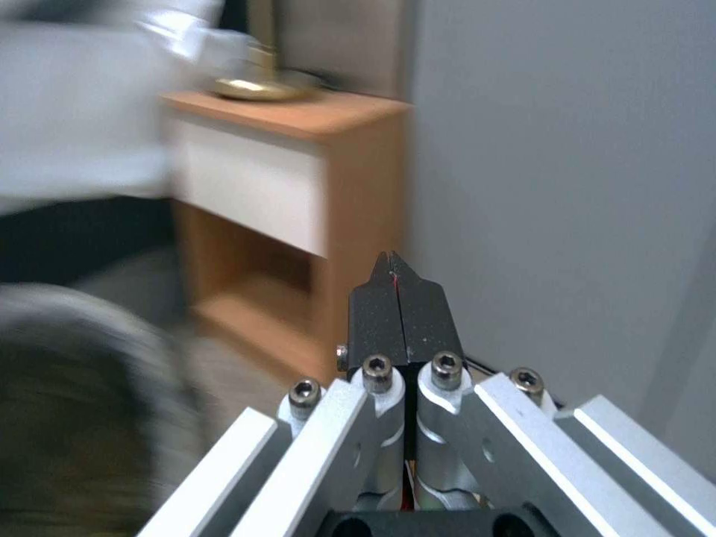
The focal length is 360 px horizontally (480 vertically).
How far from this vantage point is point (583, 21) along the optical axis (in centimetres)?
42.3
